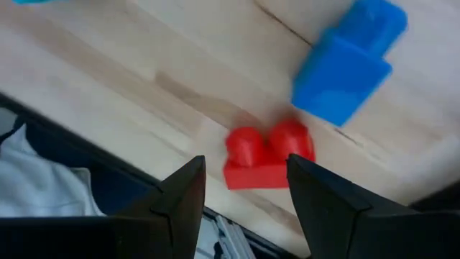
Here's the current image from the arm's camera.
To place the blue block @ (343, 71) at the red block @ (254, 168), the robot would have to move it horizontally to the left in the image.
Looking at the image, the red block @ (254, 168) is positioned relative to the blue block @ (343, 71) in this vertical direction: down.
